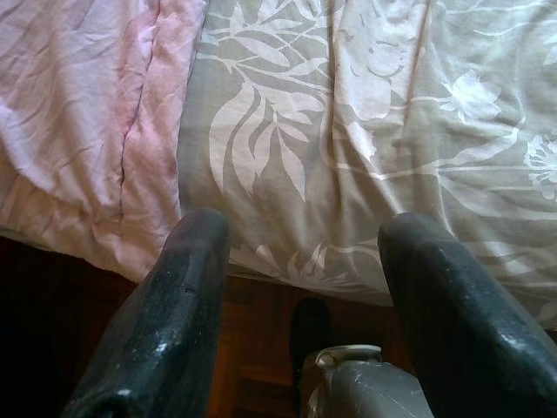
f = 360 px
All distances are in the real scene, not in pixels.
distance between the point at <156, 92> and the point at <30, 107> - 0.095 m
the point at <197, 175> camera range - 0.275 m
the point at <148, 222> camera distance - 0.274 m
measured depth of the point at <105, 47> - 0.260 m
